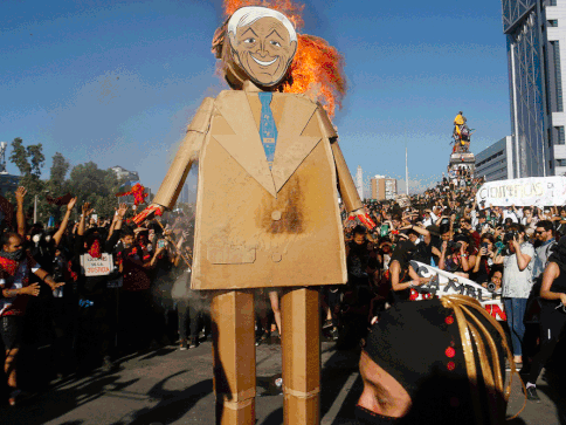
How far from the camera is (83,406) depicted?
5220mm

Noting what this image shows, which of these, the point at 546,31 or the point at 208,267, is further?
the point at 546,31

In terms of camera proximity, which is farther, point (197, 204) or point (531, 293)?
point (531, 293)

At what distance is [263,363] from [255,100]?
419cm

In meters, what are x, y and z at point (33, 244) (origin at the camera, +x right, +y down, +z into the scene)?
(-3.71, 0.47, 7.95)

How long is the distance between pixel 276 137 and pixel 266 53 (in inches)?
23.3

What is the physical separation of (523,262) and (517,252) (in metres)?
0.20

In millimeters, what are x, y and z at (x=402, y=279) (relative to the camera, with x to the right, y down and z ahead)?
(1706, 950, 6970)

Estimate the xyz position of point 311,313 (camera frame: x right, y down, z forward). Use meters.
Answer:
(0.18, 0.64, 3.18)

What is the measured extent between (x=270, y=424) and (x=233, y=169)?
2.50 meters

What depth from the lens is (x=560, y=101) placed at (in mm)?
63129

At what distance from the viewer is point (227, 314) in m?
3.09

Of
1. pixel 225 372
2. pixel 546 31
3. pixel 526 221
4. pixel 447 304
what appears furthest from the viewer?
pixel 546 31

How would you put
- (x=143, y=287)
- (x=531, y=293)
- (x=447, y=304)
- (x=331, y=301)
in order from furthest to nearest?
(x=331, y=301) > (x=143, y=287) > (x=531, y=293) > (x=447, y=304)

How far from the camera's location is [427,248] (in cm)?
835

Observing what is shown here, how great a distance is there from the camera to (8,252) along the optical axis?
5.92 m

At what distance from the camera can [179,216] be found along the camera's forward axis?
438cm

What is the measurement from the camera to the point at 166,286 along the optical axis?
935 centimetres

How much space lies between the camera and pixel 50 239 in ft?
30.8

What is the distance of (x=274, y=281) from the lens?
122 inches

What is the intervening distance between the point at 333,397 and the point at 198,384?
161cm

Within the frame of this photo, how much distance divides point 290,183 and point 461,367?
2155 mm
